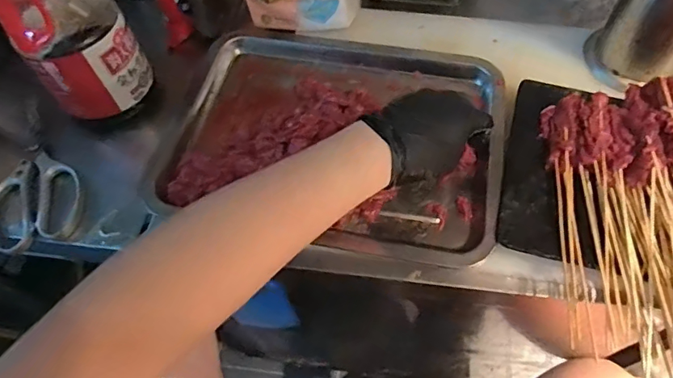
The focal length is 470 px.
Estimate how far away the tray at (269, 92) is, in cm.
51.4
